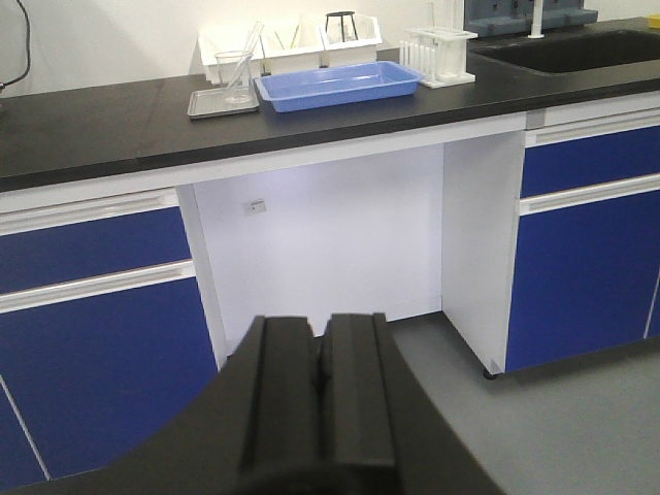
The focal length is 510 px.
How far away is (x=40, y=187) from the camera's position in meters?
0.812

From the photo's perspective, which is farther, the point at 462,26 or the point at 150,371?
the point at 462,26

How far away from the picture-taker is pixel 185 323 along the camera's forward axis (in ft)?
3.200

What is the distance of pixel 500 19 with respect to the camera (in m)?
1.530

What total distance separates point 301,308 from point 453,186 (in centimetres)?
54.4

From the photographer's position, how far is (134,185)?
84.5 centimetres

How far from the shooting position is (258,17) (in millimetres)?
1451

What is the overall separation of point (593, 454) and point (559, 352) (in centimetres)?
23.1

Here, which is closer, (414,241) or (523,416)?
(523,416)

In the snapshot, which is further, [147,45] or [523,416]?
[147,45]

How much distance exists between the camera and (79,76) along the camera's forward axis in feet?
4.677

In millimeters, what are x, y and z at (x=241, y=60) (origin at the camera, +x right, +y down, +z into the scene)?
(-154, -340, 1045)

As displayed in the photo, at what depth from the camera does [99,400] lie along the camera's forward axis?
0.999m

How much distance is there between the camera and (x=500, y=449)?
1133 mm

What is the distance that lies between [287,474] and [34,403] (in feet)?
3.574

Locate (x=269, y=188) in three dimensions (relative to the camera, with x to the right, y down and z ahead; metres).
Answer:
(-0.119, -0.095, 1.283)

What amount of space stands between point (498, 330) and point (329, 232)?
490mm

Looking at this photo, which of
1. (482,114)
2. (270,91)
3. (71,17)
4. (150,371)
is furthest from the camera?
(71,17)

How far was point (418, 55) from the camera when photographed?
3.702 feet

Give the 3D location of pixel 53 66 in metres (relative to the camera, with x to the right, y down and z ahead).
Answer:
(-0.723, -0.437, 1.400)

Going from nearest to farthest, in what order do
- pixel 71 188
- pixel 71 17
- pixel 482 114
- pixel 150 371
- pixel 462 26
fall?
1. pixel 71 188
2. pixel 482 114
3. pixel 150 371
4. pixel 71 17
5. pixel 462 26

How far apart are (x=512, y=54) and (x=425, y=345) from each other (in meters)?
0.862

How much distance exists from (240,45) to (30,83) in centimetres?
58.7
